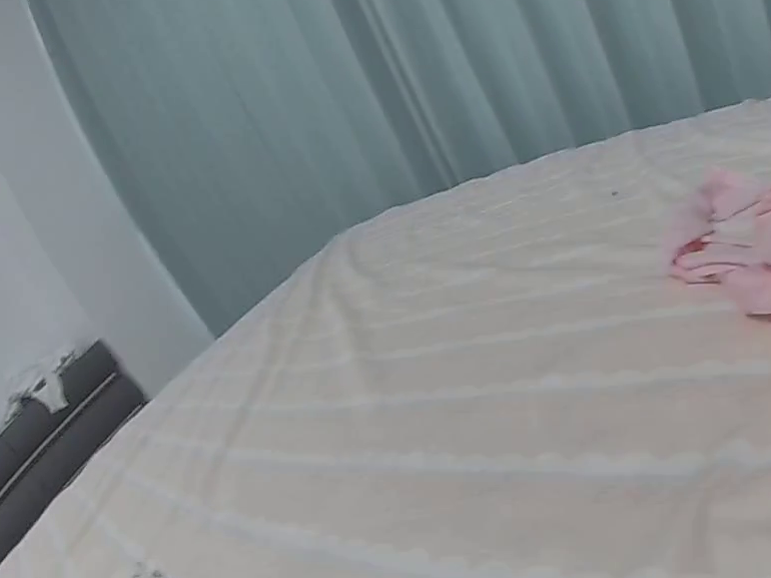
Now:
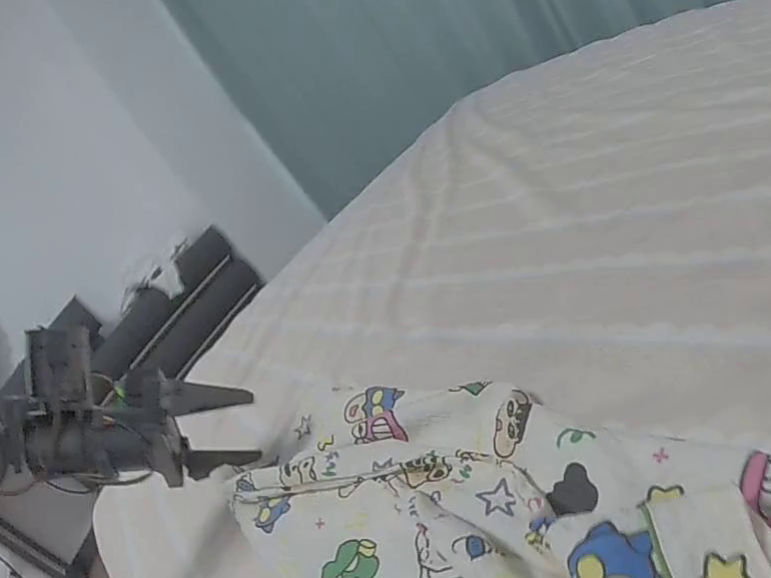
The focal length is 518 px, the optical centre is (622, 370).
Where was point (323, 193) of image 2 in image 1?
[211, 311]
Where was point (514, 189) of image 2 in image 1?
[344, 351]
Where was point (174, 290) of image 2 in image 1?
[56, 404]
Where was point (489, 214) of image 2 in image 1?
[316, 379]
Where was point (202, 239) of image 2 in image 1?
[88, 354]
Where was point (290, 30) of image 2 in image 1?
[185, 145]
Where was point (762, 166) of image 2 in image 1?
[563, 347]
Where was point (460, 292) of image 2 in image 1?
[265, 474]
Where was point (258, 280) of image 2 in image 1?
[140, 402]
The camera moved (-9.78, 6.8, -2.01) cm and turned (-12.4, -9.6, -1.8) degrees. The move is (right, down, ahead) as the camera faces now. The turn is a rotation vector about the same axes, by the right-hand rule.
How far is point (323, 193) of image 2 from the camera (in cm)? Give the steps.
Match in image 1: (211, 311)
Lens distortion: too large to triangulate
Depth by eye ≈ 220.1 cm
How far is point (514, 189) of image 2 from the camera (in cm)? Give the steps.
Match in image 1: (344, 351)
Lens distortion: too large to triangulate
Depth by eye ≈ 64.4 cm
